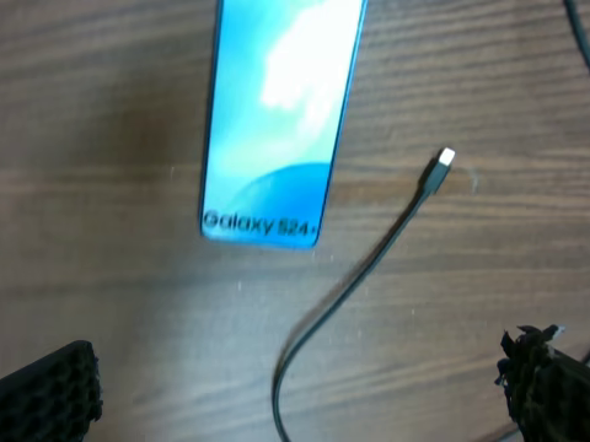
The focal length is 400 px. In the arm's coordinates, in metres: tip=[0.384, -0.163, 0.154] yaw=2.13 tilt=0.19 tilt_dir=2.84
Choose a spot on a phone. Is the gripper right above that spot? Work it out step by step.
Phone: at (285, 47)
Going straight down, the gripper lands at: (253, 194)
Offset right in the picture ≈ 0.019 m
Offset up in the picture ≈ 0.081 m
Picture right, in the arm's axes = (cos(yaw), sin(yaw)) = (cos(2.13), sin(2.13)) = (-0.531, 0.848)
Picture up, in the arm's axes = (-sin(yaw), cos(yaw)) = (-0.848, -0.531)
Move = offset right · picture right + offset up · picture up = 0.019 · (-0.531, 0.848) + 0.081 · (-0.848, -0.531) = (-0.079, -0.027) m
New position = tip + move = (0.384, -0.163) + (-0.079, -0.027) = (0.305, -0.190) m
Length of the move = √((-0.079)² + (-0.027)²) = 0.083 m
Lined up (within 0.02 m)? 0.083 ≥ 0.02, so no
